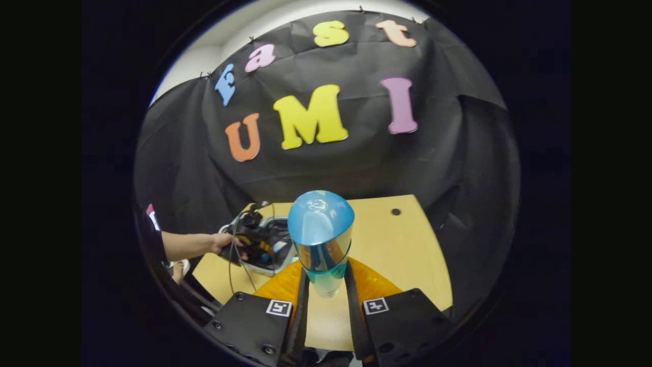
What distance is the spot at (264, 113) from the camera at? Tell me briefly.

That's 76.1 centimetres.

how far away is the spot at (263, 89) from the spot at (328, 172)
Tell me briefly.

Roughly 65.7 centimetres in a straight line.

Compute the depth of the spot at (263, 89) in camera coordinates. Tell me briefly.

Its depth is about 68.9 centimetres.

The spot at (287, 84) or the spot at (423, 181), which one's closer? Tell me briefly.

That's the spot at (287, 84).

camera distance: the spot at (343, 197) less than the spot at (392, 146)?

No.

